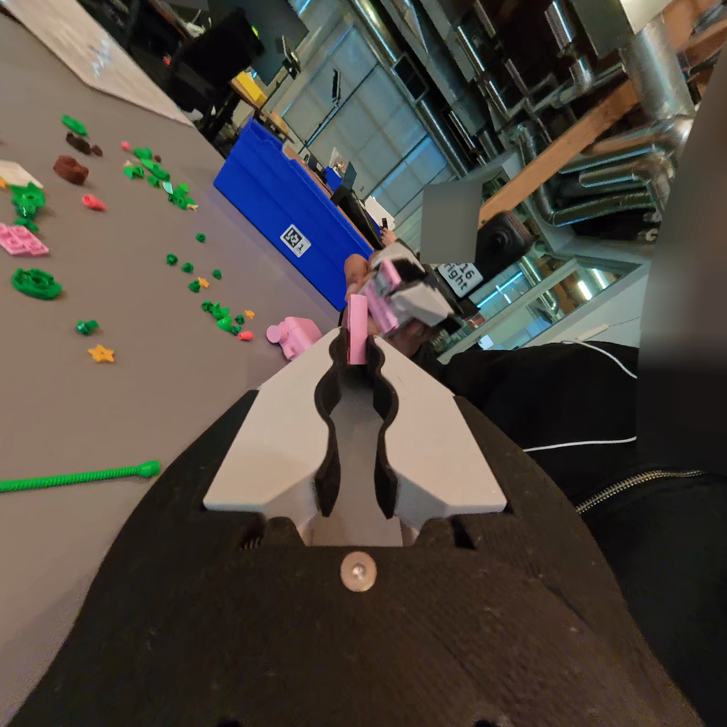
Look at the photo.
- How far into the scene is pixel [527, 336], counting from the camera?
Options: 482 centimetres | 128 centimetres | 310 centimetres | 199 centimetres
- 482 centimetres
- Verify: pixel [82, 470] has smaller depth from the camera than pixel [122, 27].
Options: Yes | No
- Yes
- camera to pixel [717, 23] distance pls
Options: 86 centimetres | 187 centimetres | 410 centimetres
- 187 centimetres
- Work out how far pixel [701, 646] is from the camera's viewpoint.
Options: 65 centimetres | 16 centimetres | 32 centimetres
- 16 centimetres
